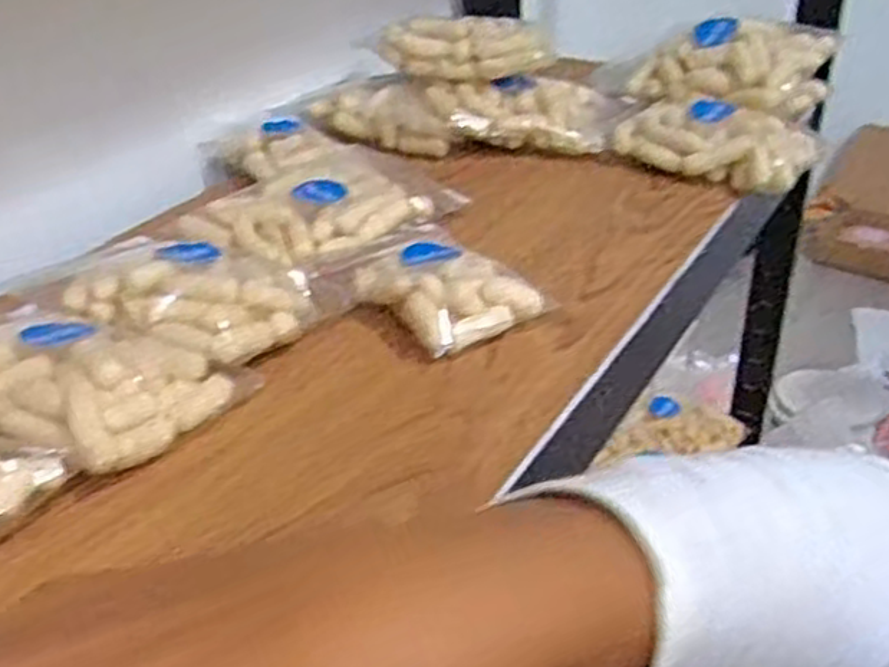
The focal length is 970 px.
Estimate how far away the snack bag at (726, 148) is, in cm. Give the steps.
Endpoints: (620, 117), (810, 170)
Actual span ≈ 12.3 cm
Span in pixels = √((810 − 620)² + (170 − 117)²) = 197 px
Depth = focal length × actual span / span in pixels = 970 × 12.3 / 197 = 60.6 cm
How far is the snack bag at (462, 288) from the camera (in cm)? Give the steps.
Endpoints: (348, 279), (551, 308)
Actual span ≈ 9.8 cm
Span in pixels = √((551 − 348)² + (308 − 279)²) = 205 px
Depth = focal length × actual span / span in pixels = 970 × 9.8 / 205 = 46.4 cm
